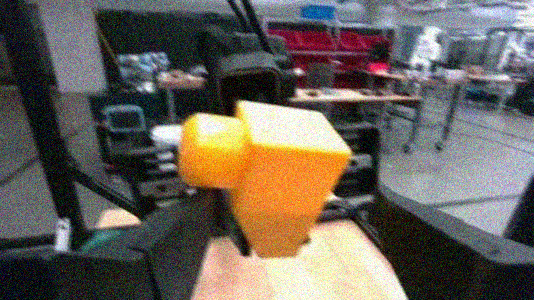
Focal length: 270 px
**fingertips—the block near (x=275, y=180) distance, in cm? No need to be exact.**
1 centimetre

